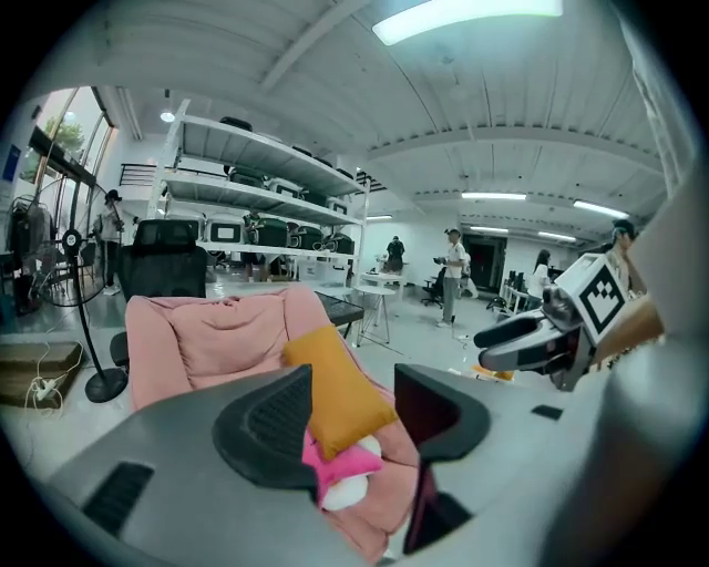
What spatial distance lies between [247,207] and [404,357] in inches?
92.99

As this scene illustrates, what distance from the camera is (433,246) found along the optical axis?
4.861 metres

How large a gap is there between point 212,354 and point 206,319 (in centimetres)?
10.5

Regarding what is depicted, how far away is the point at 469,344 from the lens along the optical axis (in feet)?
6.824

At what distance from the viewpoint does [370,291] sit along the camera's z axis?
1.821 metres

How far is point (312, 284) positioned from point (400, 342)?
1.362m

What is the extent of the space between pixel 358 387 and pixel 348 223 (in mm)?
1912

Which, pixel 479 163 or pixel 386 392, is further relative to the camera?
pixel 479 163

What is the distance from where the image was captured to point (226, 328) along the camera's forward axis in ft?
1.405

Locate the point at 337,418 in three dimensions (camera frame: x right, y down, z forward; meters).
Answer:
(-0.036, 0.298, 0.307)

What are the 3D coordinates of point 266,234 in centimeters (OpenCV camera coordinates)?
(-74.9, -41.7, 131.1)

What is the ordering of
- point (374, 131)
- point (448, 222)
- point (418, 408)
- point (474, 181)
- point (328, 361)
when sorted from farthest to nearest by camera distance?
point (448, 222)
point (474, 181)
point (374, 131)
point (328, 361)
point (418, 408)

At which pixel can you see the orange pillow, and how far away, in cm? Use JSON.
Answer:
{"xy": [337, 388], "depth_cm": 36.7}

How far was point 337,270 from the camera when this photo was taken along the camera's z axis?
1.990 meters

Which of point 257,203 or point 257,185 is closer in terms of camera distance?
point 257,185

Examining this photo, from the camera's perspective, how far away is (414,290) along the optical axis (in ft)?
17.333

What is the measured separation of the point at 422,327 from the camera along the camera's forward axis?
2703 mm

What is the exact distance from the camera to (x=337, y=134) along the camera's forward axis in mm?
2001
